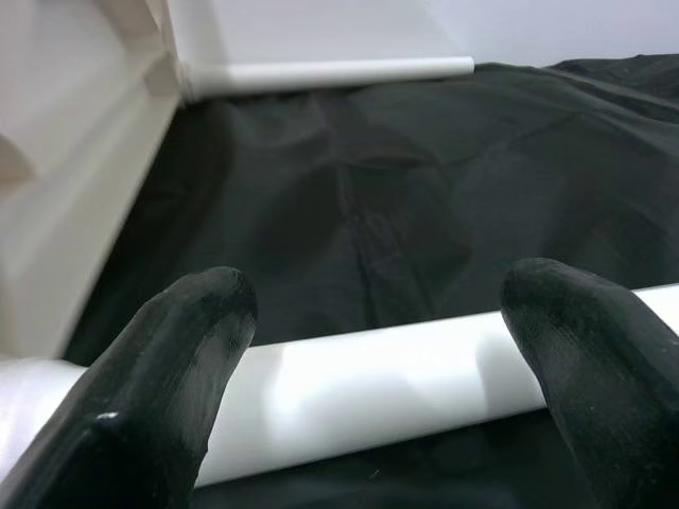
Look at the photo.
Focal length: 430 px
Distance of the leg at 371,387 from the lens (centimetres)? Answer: 12.1
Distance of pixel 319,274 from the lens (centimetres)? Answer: 19.5
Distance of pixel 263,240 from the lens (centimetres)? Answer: 22.4
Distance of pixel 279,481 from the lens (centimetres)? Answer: 11.7
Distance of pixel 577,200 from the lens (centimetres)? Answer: 23.4
